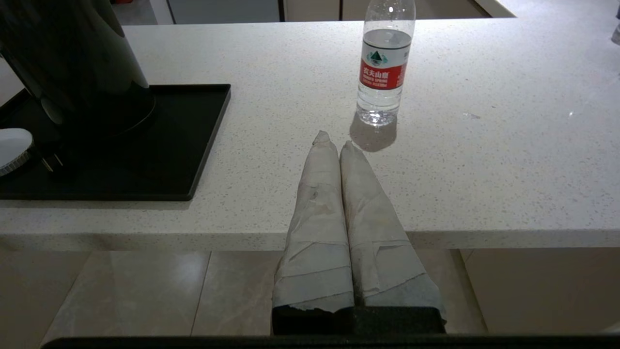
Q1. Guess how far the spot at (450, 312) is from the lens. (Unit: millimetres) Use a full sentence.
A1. Seen from the camera, the spot at (450, 312) lies at a depth of 1059 mm.

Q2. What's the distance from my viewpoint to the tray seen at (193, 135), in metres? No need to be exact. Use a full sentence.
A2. From the viewpoint of this photo, the tray seen at (193, 135) is 0.44 m away.

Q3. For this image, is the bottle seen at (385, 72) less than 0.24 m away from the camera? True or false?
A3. False

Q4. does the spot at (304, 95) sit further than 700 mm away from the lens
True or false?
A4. False

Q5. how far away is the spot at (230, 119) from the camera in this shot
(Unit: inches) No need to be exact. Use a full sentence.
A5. From where the picture was taken, the spot at (230, 119) is about 19 in away.

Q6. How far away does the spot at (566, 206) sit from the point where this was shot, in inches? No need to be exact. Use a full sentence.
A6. The range from the camera to the spot at (566, 206) is 14 in.

